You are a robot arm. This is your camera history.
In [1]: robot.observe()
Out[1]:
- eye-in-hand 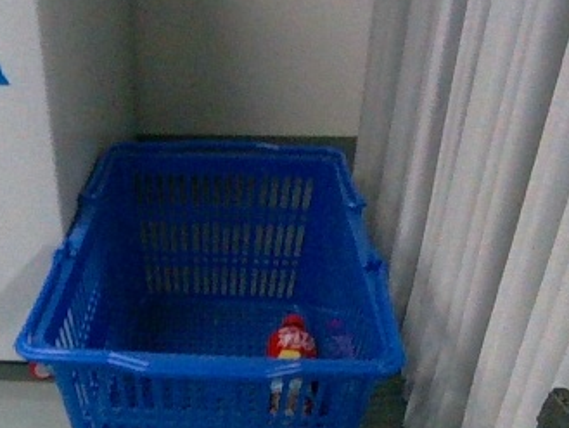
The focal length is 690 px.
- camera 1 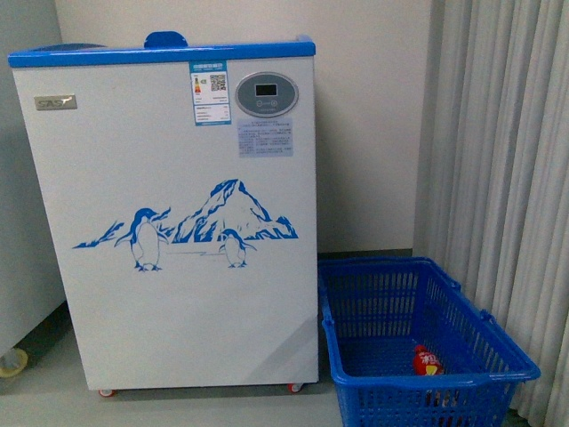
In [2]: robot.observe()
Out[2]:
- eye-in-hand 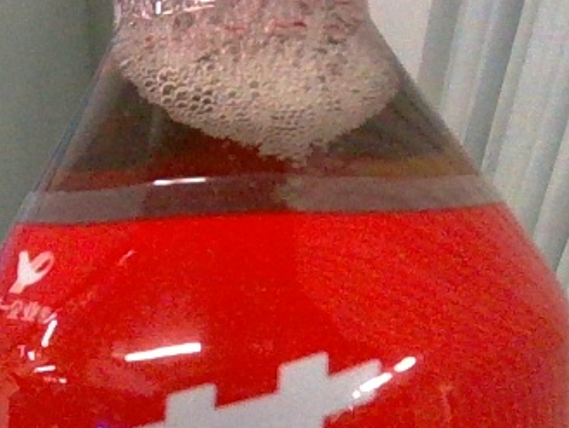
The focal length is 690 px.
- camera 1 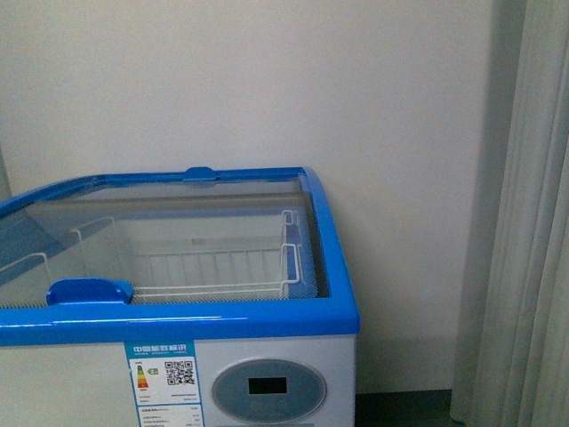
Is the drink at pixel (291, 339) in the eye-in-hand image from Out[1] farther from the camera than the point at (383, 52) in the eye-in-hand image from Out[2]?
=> yes
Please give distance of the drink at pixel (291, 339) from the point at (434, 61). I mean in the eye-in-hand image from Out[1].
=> 354mm
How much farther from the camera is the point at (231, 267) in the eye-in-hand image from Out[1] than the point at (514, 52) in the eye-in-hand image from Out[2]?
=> 396mm
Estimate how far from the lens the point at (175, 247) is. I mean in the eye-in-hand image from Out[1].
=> 964mm
